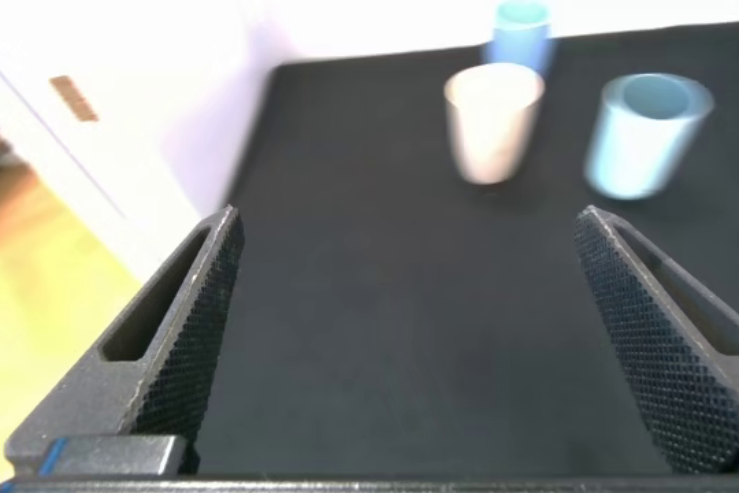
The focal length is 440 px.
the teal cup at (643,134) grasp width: 3 in
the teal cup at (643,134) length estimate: 5 in
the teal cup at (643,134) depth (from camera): 15 in
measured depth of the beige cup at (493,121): 16 in
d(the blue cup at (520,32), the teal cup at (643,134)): 7 in
